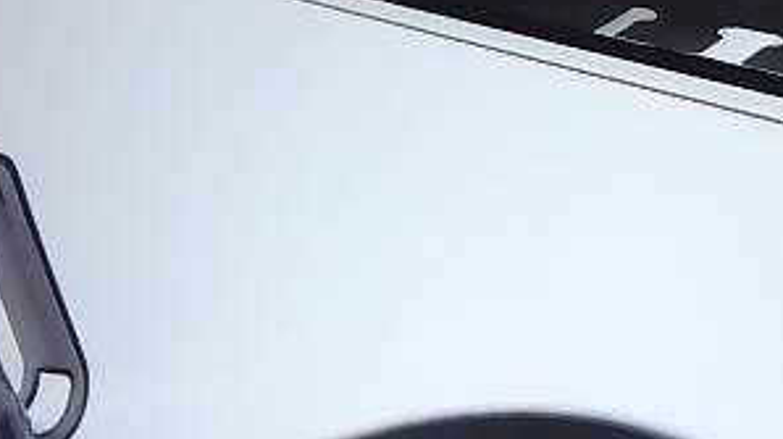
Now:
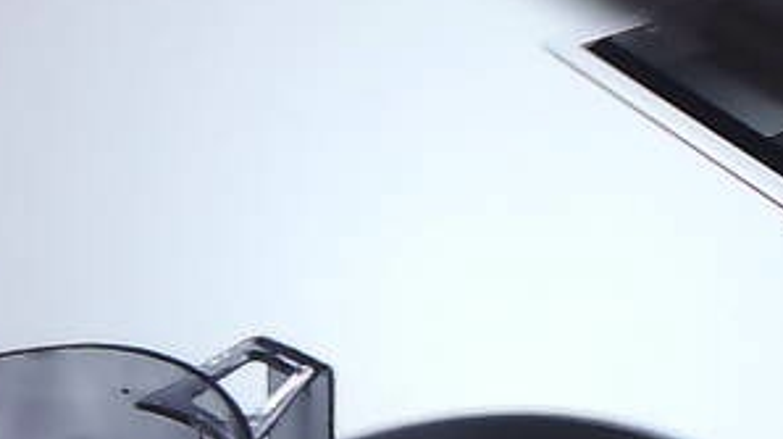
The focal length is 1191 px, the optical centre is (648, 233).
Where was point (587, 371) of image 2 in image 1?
[344, 206]
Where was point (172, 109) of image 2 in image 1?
out of view
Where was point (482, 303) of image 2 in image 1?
[244, 183]
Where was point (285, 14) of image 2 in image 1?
[43, 29]
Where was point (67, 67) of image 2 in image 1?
out of view
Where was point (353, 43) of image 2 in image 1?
[110, 34]
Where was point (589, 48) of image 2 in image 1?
out of view
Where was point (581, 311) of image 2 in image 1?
[337, 167]
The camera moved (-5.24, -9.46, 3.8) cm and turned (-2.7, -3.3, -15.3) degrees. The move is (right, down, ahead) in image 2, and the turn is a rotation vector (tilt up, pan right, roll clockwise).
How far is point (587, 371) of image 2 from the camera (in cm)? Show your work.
In image 1: (344, 206)
Lens distortion: small
Corrected for the turn = (344, 206) rotated by (2.7, 3.3, 15.3) degrees = (439, 81)
Disparity in y = 81 - 371 = -290 px
Pixels from centre = 81 - 233 = -152 px
Depth = (focal length * move down - pixels from centre * move ahead) / disparity = (1191 * (-9.46) - (-152) * 3.8) / (-290) = (-11266.86 - (-577.6)) / (-290) = -10689.26 / (-290) = 36.9 cm
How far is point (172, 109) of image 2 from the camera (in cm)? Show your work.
In image 1: out of view, so can't triangulate
Depth ≈ 48.0 cm
